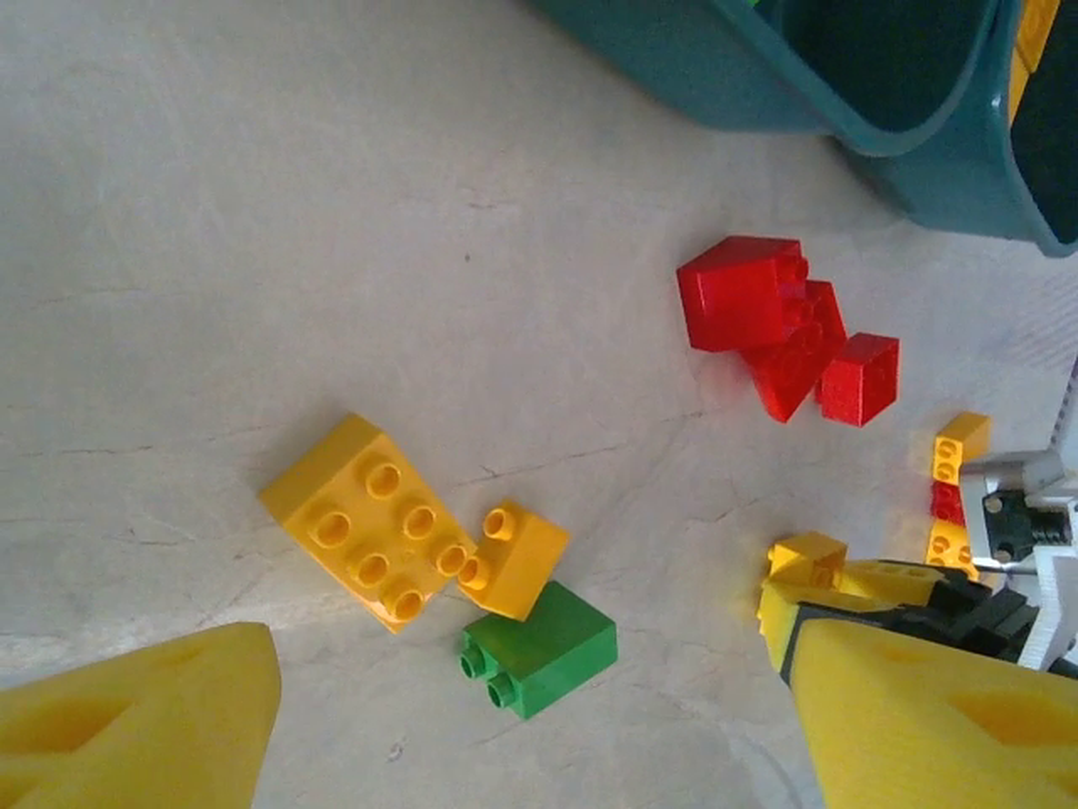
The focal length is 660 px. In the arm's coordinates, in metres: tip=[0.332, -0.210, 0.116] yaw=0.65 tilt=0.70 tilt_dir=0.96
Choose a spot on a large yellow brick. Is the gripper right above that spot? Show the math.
Large yellow brick: pixel (368, 519)
Spot straight below the gripper: (321, 494)
Error right in the picture ≈ 0.011 m
Error up in the picture ≈ -0.009 m
Picture right, in the arm's axes = (cos(yaw), sin(yaw)) = (cos(0.65), sin(0.65)) = (0.796, 0.605)
Picture up, in the arm's axes = (-sin(yaw), cos(yaw)) = (-0.605, 0.796)
Move = error right × picture right + error up × picture up = 0.011 × (0.796, 0.605) + (-0.009) × (-0.605, 0.796) = (0.014, -0.001) m
Goal = tip + move = (0.332, -0.210) + (0.014, -0.001) = (0.346, -0.211) m
Length of the move = √(0.014² + (-0.001)²) = 0.014 m
Lined up (within 0.02 m)? 0.014 < 0.02, so yes
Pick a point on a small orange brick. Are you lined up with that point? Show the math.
Small orange brick: pixel (514, 560)
Spot straight below the gripper: (321, 494)
Error right in the picture ≈ 0.058 m
Error up in the picture ≈ -0.038 m
Picture right, in the arm's axes = (cos(yaw), sin(yaw)) = (cos(0.65), sin(0.65)) = (0.796, 0.605)
Picture up, in the arm's axes = (-sin(yaw), cos(yaw)) = (-0.605, 0.796)
Move = error right × picture right + error up × picture up = 0.058 × (0.796, 0.605) + (-0.038) × (-0.605, 0.796) = (0.069, 0.005) m
Goal = tip + move = (0.332, -0.210) + (0.069, 0.005) = (0.401, -0.205) m
Length of the move = √(0.069² + 0.005²) = 0.069 m
Lined up (within 0.02 m)? 0.069 ≥ 0.02, so no
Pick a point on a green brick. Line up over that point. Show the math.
Green brick: pixel (539, 651)
Spot straight below the gripper: (321, 494)
Error right in the picture ≈ 0.060 m
Error up in the picture ≈ -0.065 m
Picture right, in the arm's axes = (cos(yaw), sin(yaw)) = (cos(0.65), sin(0.65)) = (0.796, 0.605)
Picture up, in the arm's axes = (-sin(yaw), cos(yaw)) = (-0.605, 0.796)
Move = error right × picture right + error up × picture up = 0.060 × (0.796, 0.605) + (-0.065) × (-0.605, 0.796) = (0.087, -0.015) m
Goal = tip + move = (0.332, -0.210) + (0.087, -0.015) = (0.419, -0.225) m
Length of the move = √(0.087² + (-0.015)²) = 0.088 m
Already lined up (within 0.02 m)? 0.088 ≥ 0.02, so no
